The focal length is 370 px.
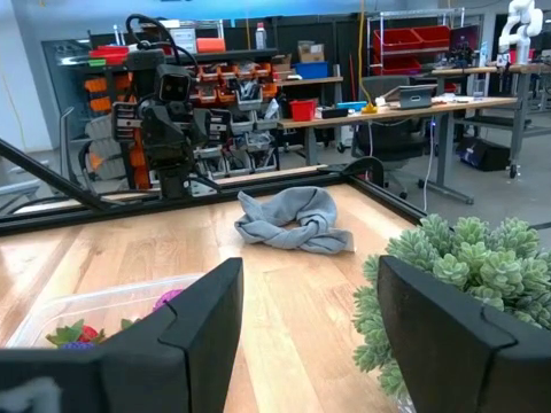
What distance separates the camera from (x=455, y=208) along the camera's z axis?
2851 mm

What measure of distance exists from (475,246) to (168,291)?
0.28 m

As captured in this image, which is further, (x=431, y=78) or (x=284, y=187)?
(x=431, y=78)

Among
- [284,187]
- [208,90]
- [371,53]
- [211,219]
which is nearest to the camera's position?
[211,219]

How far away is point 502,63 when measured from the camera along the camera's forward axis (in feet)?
11.29

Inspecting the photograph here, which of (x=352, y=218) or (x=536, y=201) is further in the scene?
(x=536, y=201)

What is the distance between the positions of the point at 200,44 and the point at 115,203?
1.98 meters

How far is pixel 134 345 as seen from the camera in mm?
58

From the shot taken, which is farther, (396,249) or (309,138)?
(309,138)

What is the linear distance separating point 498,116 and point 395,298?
4.36 meters

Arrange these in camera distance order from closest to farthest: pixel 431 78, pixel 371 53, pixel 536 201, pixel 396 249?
pixel 396 249 < pixel 536 201 < pixel 431 78 < pixel 371 53

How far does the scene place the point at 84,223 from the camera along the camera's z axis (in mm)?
709

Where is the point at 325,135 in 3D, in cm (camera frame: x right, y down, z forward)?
(69.2, -98.3, 519.0)

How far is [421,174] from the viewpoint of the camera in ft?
11.55

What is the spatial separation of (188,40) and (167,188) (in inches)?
78.54

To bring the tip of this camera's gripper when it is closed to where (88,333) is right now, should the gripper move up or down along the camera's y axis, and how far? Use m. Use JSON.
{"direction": "down", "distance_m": 0.100}

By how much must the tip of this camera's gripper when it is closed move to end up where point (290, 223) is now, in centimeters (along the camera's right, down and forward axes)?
(1.5, 0.8, 51.1)

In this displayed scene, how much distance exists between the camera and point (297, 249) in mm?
532

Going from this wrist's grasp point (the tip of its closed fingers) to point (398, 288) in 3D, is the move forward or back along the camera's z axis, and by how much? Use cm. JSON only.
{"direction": "back", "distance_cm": 2.0}

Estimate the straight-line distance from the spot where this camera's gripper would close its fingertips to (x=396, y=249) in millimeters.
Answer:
146

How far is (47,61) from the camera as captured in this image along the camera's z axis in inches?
179.53

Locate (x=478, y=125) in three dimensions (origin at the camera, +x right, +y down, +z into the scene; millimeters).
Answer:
(2070, -828, 3790)

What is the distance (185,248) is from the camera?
1.863 ft

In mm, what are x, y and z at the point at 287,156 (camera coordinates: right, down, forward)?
(150, -633, 4727)

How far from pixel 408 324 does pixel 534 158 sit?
4716mm

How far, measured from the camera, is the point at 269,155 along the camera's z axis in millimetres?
2489

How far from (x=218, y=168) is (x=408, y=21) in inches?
129.53
